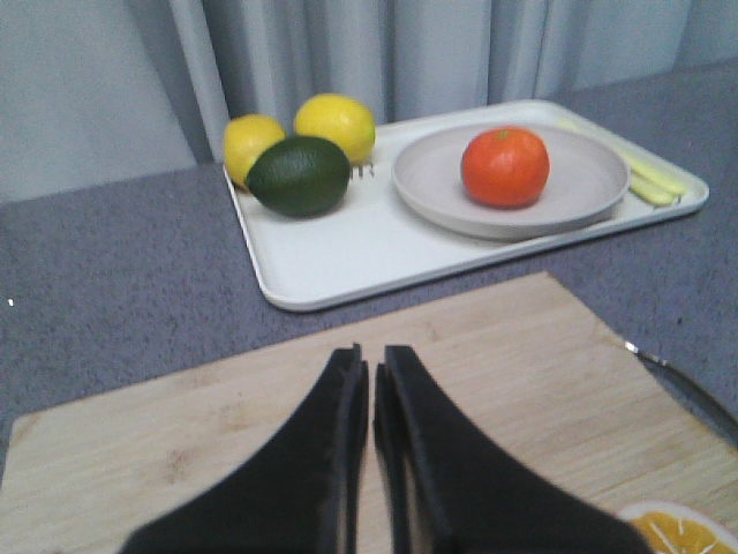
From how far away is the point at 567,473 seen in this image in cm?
25.8

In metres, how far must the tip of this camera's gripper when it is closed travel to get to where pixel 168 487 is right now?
0.184

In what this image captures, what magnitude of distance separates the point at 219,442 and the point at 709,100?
2.236ft

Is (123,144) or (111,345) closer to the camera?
(111,345)

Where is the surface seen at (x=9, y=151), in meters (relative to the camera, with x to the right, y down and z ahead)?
(-0.324, -0.092, 0.518)

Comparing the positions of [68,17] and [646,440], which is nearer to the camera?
[646,440]

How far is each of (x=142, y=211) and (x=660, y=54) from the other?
0.658 m

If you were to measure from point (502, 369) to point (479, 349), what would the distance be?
0.75 inches

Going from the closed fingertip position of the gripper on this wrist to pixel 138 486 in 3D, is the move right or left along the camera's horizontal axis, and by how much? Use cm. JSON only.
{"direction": "left", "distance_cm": 10.4}

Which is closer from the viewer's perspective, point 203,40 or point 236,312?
point 236,312

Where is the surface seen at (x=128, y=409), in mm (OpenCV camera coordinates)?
(-125, 81, 298)

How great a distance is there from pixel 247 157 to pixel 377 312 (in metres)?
0.197

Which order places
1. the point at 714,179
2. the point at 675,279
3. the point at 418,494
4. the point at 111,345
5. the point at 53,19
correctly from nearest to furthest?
the point at 418,494
the point at 111,345
the point at 675,279
the point at 53,19
the point at 714,179

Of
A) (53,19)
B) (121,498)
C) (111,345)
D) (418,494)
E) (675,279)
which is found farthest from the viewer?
(53,19)

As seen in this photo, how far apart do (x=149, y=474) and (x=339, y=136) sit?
13.39 inches

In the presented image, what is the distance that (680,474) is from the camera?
25.6 centimetres

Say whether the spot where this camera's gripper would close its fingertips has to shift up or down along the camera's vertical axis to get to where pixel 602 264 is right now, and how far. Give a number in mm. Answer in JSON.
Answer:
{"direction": "up", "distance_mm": 25}

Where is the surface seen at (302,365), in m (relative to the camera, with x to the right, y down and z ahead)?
(-0.038, 0.063, 0.320)

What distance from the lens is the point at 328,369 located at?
10.0cm

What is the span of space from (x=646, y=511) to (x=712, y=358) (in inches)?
5.44

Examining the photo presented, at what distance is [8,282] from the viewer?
0.429 metres

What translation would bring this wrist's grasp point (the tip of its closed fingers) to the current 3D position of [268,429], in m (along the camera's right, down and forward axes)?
(-0.050, 0.055, 0.168)

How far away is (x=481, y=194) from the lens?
46.1cm

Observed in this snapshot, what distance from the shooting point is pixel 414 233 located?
45.7 centimetres

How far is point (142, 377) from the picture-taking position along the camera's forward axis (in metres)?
0.339

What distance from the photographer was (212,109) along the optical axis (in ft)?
1.872

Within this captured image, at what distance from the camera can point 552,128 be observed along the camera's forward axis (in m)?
0.555
